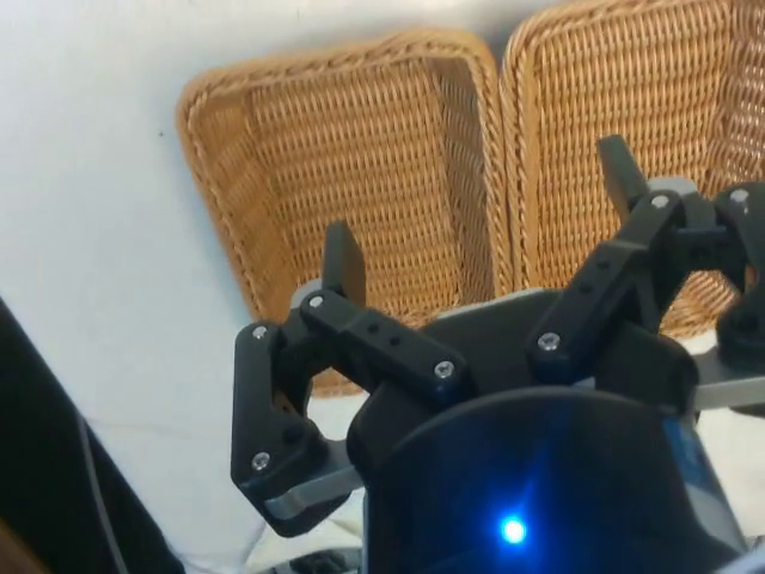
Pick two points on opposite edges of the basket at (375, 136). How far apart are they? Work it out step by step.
True span ≈ 19.4 cm
Edges: (211, 215), (502, 162)
Apparent span = √((502 − 211)² + (215 − 162)²) = 296 px
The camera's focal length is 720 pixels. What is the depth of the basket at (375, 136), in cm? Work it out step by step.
Depth = focal length × true span / apparent span = 720 × 19.4 / 296 = 47.2 cm
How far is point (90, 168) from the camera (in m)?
0.53
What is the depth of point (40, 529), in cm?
100.4
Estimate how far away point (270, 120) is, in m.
0.50
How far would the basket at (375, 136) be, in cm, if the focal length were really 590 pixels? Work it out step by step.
Depth = focal length × true span / apparent span = 590 × 19.4 / 296 = 38.7 cm
